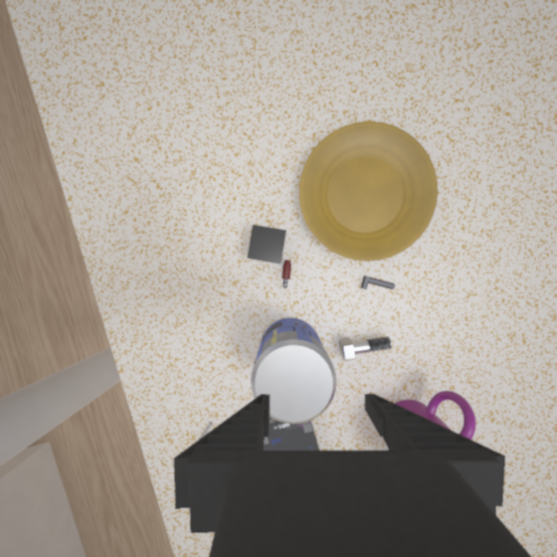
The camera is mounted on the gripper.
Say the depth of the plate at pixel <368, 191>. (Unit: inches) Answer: 13.0 inches
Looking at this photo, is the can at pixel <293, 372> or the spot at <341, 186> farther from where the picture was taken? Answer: the spot at <341, 186>
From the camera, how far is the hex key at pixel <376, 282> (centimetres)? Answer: 33.3 centimetres
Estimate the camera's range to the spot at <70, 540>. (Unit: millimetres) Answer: 1124 millimetres
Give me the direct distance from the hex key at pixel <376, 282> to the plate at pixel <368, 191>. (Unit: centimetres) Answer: 11.0 centimetres
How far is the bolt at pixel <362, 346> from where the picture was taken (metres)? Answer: 0.323 metres
